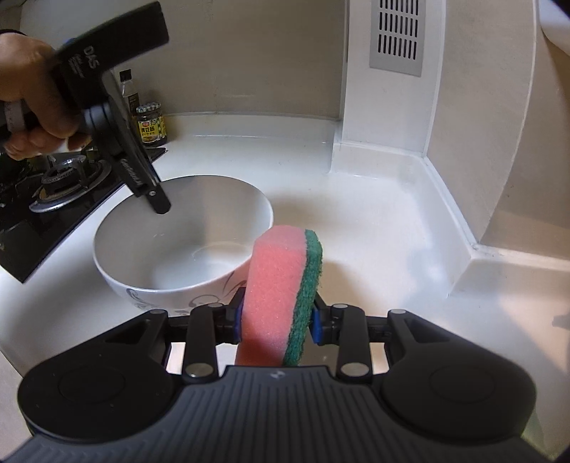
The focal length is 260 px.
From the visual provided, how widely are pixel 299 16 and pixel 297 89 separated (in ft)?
0.528

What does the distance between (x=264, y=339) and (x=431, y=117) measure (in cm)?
40.8

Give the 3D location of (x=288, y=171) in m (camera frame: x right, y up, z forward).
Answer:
(0.017, 0.099, 0.439)

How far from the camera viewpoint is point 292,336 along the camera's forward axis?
101 millimetres

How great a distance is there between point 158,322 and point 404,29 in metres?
0.434

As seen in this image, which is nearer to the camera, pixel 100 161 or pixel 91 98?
pixel 91 98

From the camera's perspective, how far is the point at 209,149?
0.525 meters

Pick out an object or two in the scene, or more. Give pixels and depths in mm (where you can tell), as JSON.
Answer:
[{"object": "yellow-labelled jar", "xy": [153, 125], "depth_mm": 527}, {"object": "black glass hob", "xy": [53, 221]}, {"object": "glossy white countertop", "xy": [373, 228], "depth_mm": 318}, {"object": "black gas hob", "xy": [53, 199], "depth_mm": 359}, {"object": "pink-and-green sponge", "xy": [285, 296], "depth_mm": 101}, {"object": "white ceramic bowl", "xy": [185, 246], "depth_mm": 261}]

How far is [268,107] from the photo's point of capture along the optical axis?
1.754 feet

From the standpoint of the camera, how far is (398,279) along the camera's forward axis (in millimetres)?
251

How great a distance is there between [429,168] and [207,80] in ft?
1.601

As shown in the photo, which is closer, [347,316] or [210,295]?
[347,316]

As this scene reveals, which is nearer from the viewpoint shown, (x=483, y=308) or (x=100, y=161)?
(x=483, y=308)

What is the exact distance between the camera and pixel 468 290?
217 mm

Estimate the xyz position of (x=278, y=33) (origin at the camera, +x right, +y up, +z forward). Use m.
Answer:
(0.002, 0.393, 0.425)

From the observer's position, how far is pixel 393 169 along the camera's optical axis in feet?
1.319

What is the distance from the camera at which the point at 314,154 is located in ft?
1.632

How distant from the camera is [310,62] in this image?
1.489ft
